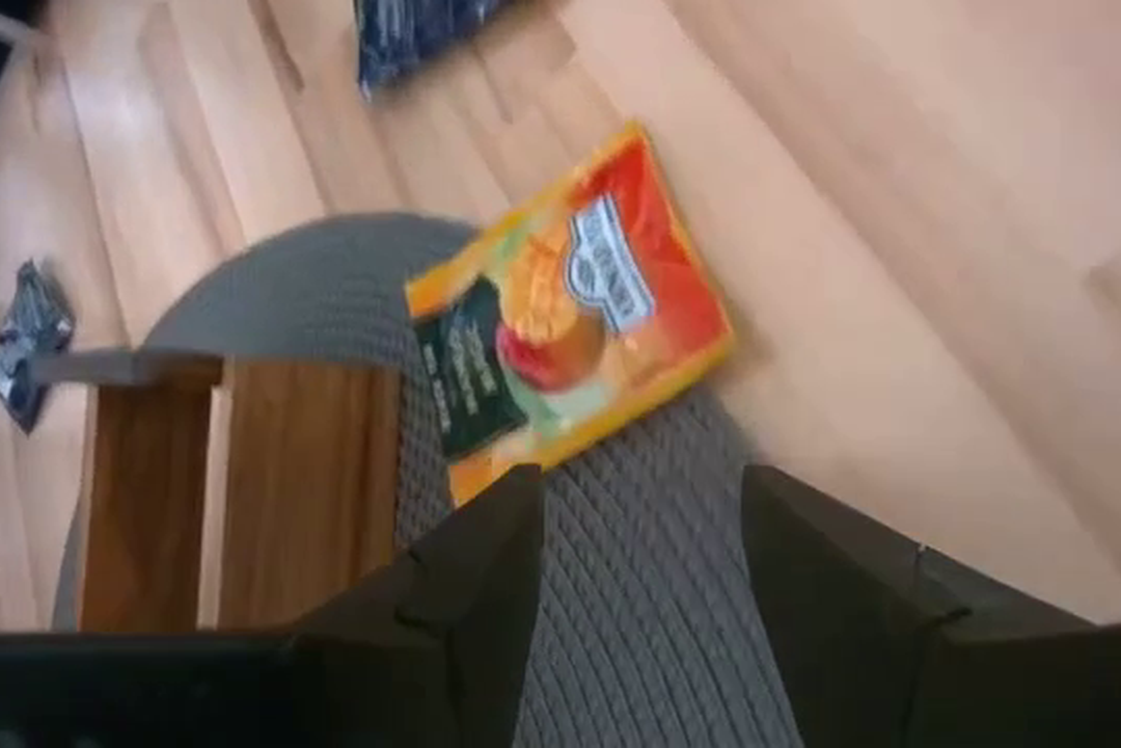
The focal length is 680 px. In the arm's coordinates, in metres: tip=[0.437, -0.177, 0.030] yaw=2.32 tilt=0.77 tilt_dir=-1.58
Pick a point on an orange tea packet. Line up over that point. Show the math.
Orange tea packet: at (563, 312)
Where the gripper would land: (726, 489)
Error right in the image ≈ -0.034 m
Error up in the image ≈ 0.038 m
Image right, in the arm's axes = (cos(yaw), sin(yaw)) = (cos(2.32), sin(2.32)) = (-0.681, 0.732)
Image up, in the arm's axes = (-sin(yaw), cos(yaw)) = (-0.732, -0.681)
Move = error right · image right + error up · image up = -0.034 · (-0.681, 0.732) + 0.038 · (-0.732, -0.681) = (-0.005, -0.051) m
Target = tip + move = (0.437, -0.177) + (-0.005, -0.051) = (0.432, -0.228) m
Distance to move = √((-0.005)² + (-0.051)²) = 0.051 m
Lined up to begin with (within 0.02 m)? 0.051 ≥ 0.02, so no
